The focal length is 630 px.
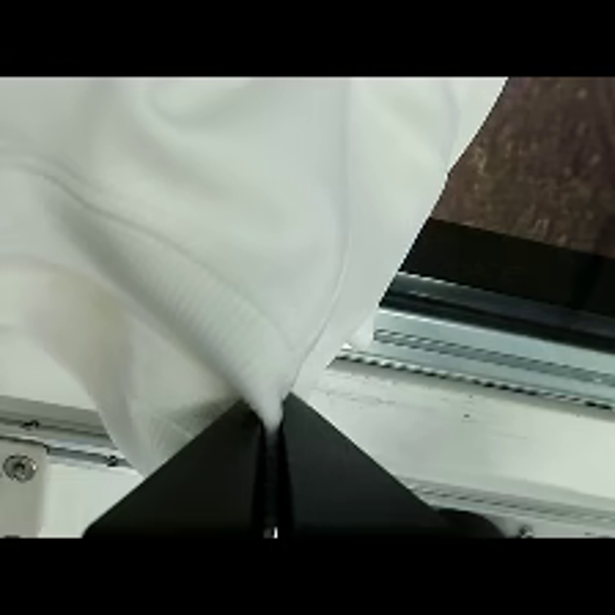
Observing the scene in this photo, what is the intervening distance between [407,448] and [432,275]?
4.98 inches

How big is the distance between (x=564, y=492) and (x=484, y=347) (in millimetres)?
137

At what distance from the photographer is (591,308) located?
1.298 ft

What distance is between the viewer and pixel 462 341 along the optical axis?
40.5cm

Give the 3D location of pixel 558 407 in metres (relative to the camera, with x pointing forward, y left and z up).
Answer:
(0.426, -0.198, -0.047)

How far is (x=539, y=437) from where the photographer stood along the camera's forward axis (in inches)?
17.15

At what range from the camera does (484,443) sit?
17.18 inches

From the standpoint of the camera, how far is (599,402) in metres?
0.427

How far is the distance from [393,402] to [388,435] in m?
0.026

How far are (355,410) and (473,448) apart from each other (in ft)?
0.296

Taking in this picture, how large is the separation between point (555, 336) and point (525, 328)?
0.021 metres

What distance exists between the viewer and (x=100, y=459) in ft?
1.410

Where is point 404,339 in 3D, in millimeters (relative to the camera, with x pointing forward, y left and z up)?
(404, -90, 0)

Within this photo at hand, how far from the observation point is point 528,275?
0.386m

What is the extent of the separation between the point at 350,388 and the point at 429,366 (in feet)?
0.177

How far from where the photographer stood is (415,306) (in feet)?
1.290

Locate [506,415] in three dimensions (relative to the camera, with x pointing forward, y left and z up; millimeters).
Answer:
(428, -164, -53)

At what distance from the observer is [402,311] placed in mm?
395
